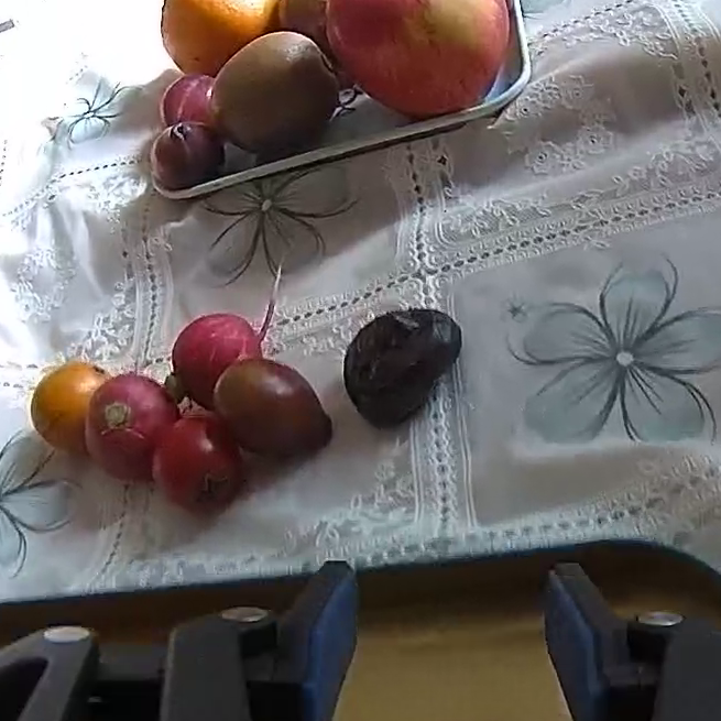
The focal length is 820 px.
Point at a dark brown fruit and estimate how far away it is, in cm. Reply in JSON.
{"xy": [393, 367], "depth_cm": 27.6}
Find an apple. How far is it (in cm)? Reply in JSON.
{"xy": [418, 13], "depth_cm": 30.1}
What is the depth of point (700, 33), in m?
0.32
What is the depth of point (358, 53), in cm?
31.9
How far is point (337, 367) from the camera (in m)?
0.31
